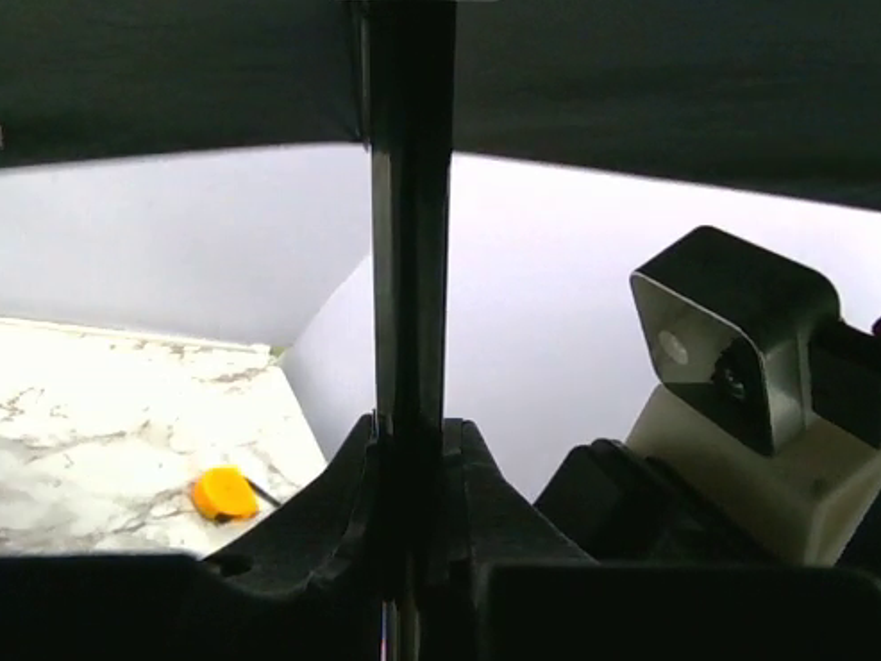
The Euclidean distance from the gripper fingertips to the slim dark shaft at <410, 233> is 0.061 m.
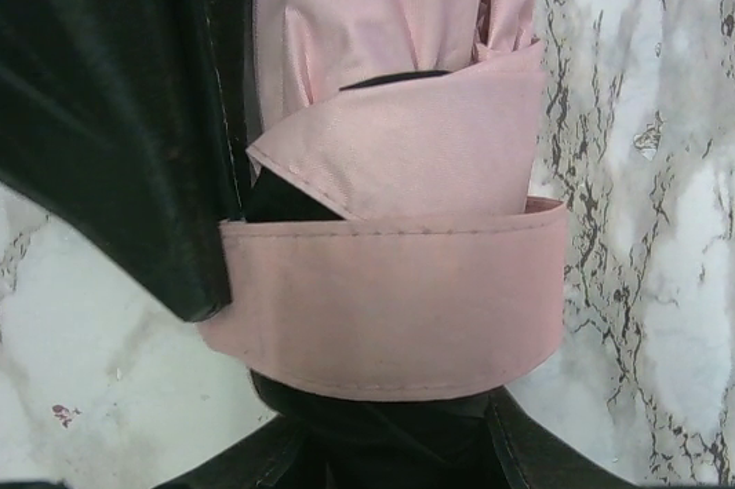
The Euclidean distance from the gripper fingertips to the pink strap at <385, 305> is 0.064 m.
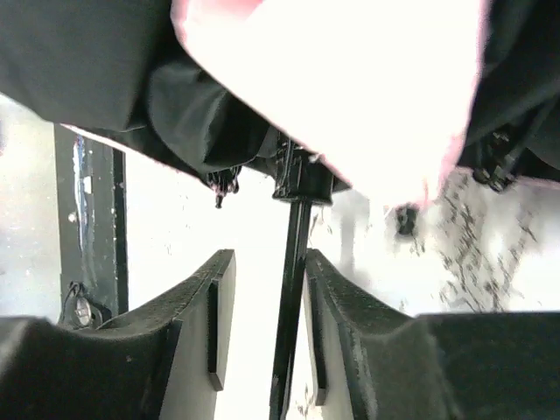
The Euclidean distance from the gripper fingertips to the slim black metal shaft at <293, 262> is 0.024 m.
